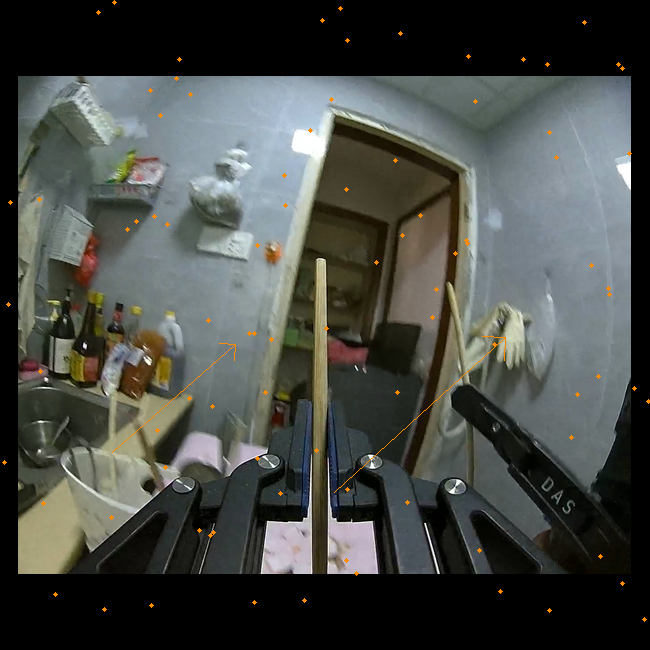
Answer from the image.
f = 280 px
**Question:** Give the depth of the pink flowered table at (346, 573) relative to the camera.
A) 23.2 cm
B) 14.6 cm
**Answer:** A)

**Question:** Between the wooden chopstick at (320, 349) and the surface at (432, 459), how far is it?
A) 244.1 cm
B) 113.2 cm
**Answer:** B)

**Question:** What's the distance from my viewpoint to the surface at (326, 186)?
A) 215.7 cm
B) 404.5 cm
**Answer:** A)

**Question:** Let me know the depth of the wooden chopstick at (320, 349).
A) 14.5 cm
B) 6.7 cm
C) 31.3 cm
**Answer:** A)

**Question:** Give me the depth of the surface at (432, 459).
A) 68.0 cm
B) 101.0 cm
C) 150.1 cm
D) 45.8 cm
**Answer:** B)

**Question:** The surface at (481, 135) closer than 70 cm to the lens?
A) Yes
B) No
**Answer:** B)

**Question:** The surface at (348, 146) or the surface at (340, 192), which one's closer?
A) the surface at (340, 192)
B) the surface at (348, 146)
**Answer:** B)

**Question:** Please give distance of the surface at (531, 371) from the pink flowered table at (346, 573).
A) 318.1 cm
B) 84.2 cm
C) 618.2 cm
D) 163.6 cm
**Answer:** B)

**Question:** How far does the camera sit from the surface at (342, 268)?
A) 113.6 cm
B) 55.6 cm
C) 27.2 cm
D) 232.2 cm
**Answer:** D)

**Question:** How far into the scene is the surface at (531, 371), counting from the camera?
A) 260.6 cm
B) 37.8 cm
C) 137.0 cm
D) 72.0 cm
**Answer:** D)

